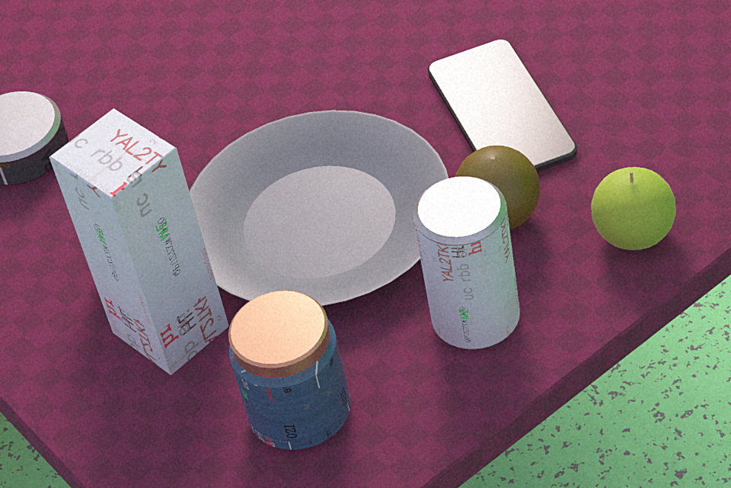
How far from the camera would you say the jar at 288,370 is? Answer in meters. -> 1.33
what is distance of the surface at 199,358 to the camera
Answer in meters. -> 1.47
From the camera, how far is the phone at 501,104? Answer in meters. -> 1.60
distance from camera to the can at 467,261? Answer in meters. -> 1.36
